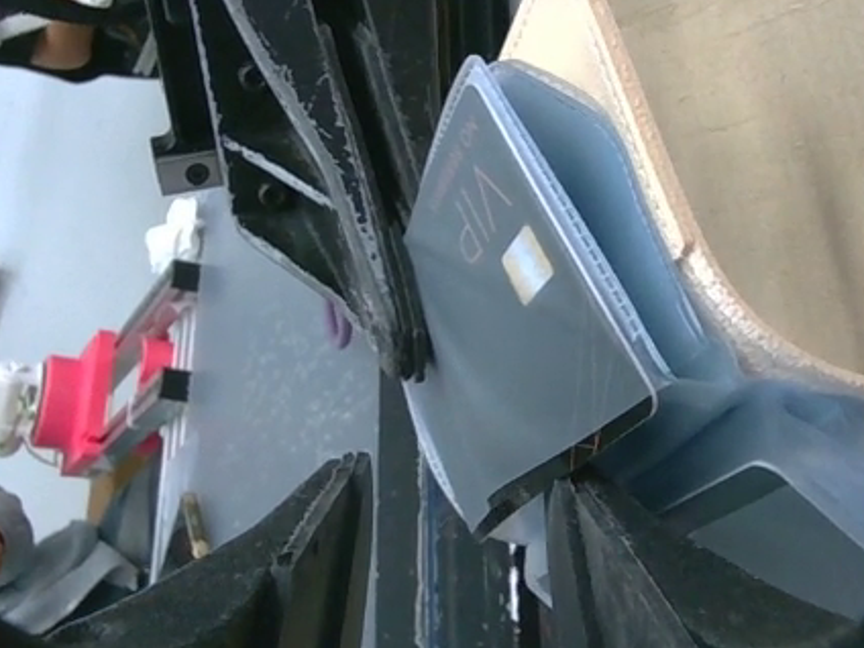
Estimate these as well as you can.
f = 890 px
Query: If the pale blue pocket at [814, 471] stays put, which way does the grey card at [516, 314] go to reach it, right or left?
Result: right
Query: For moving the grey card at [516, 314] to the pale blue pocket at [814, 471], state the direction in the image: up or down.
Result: down
